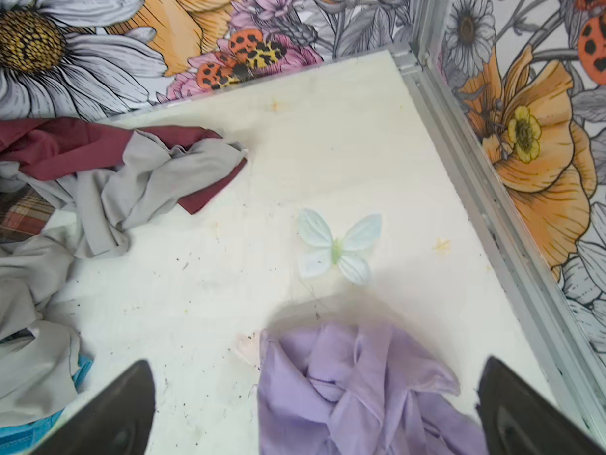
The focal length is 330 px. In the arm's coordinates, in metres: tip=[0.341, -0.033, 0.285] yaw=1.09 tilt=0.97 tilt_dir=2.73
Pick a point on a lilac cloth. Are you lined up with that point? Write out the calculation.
Lilac cloth: at (353, 405)
Where the gripper would land if lowered vertically: (338, 381)
Offset right in the picture ≈ 0.011 m
Offset up in the picture ≈ -0.015 m
Picture right, in the arm's axes = (cos(yaw), sin(yaw)) = (cos(1.09), sin(1.09)) = (0.462, 0.887)
Picture up, in the arm's axes = (-sin(yaw), cos(yaw)) = (-0.887, 0.462)
Move = offset right × picture right + offset up × picture up = 0.011 × (0.462, 0.887) + (-0.015) × (-0.887, 0.462) = (0.018, 0.003) m
Target = tip + move = (0.341, -0.033) + (0.018, 0.003) = (0.359, -0.030) m
Length of the move = √(0.018² + 0.003²) = 0.018 m
Lined up (within 0.02 m)? 0.018 < 0.02, so yes
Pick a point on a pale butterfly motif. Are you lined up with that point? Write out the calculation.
Pale butterfly motif: at (337, 251)
Where the gripper would land if lowered vertically: (338, 381)
Offset right in the picture ≈ 0.001 m
Offset up in the picture ≈ 0.128 m
Picture right, in the arm's axes = (cos(yaw), sin(yaw)) = (cos(1.09), sin(1.09)) = (0.462, 0.887)
Picture up, in the arm's axes = (-sin(yaw), cos(yaw)) = (-0.887, 0.462)
Move = offset right × picture right + offset up × picture up = 0.001 × (0.462, 0.887) + 0.128 × (-0.887, 0.462) = (-0.113, 0.060) m
Target = tip + move = (0.341, -0.033) + (-0.113, 0.060) = (0.228, 0.027) m
Length of the move = √((-0.113)² + 0.060²) = 0.128 m
Lined up (within 0.02 m)? 0.128 ≥ 0.02, so no
